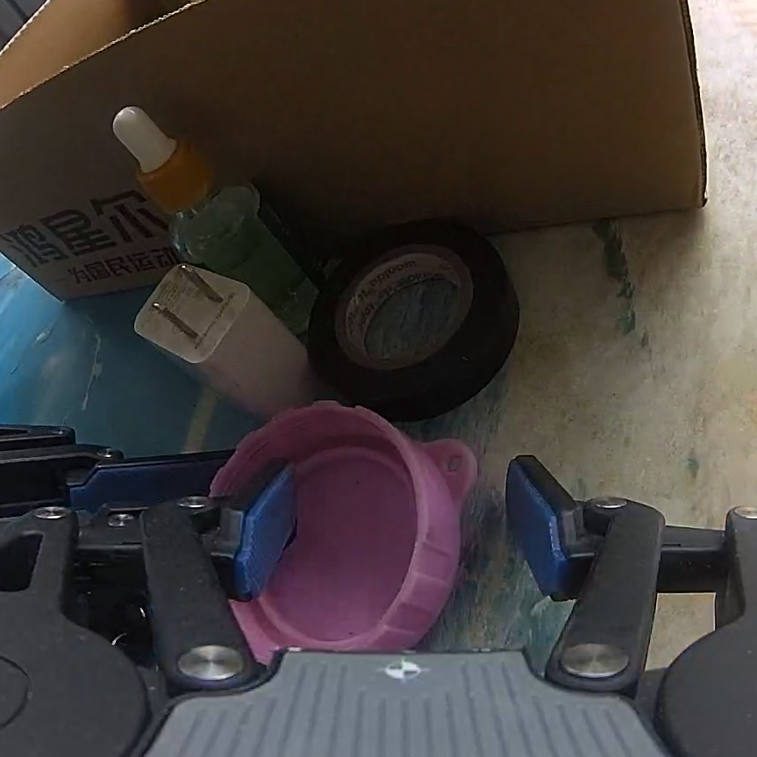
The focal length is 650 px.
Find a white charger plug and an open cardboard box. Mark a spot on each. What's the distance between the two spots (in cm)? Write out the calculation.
White charger plug: pixel (225, 351), depth: about 18.4 cm
Open cardboard box: pixel (410, 70), depth: about 16.9 cm
Difference across the image: about 9.4 cm
Depth difference = 18.4 - 16.9 = 1.5 cm
Total distance = sqrt(difference across the image^2 + depth difference^2) = sqrt(9.4^2 + 1.5^2) = 9.5 cm
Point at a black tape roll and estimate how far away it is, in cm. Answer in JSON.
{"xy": [418, 316], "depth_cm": 21.3}
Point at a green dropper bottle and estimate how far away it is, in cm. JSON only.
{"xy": [217, 237], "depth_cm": 19.8}
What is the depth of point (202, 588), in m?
0.069
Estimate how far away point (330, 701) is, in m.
0.050
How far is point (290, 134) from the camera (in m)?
0.195
